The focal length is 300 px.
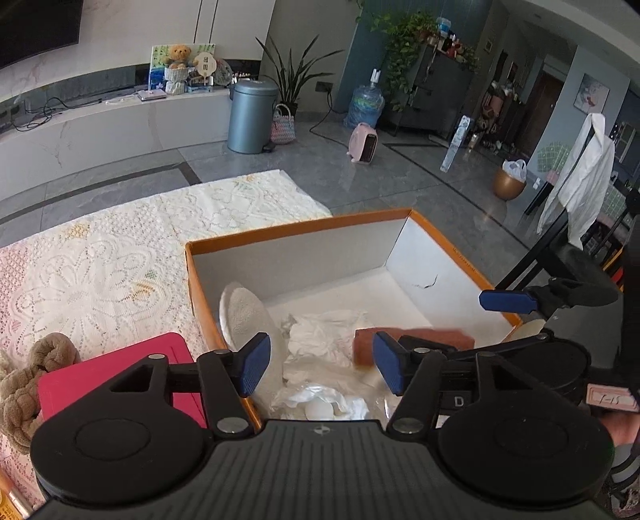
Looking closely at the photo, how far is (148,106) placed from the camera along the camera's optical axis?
117.1 centimetres

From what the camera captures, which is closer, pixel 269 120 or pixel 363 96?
pixel 269 120

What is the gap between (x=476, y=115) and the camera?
3.535m

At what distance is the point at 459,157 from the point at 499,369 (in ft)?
10.570

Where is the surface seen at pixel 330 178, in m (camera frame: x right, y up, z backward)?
(0.050, 0.485, -1.574)

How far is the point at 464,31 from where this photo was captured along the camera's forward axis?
2296 mm

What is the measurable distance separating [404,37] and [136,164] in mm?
2243

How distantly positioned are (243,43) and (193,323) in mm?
1876

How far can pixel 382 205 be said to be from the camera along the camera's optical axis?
149.7 centimetres

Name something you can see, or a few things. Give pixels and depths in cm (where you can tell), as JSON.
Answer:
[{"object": "dark chair", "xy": [579, 262], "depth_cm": 71.3}, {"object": "red flat case", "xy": [115, 369]}, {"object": "lace tablecloth", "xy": [100, 264]}, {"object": "blurred brown sponge", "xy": [365, 346]}, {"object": "cream slipper", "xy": [244, 312], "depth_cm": 21.6}, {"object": "tan plush knot", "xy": [24, 380]}]

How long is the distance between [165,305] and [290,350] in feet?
0.521

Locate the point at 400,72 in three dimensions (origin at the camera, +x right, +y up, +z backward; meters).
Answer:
(0.680, 1.686, -2.119)

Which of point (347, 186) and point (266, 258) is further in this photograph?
point (347, 186)

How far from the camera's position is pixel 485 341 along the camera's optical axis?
1.021ft

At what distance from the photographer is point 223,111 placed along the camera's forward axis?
147.9 centimetres

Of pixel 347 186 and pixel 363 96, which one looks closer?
pixel 347 186

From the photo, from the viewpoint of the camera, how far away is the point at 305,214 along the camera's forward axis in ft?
1.692

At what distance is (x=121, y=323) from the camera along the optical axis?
0.914 feet
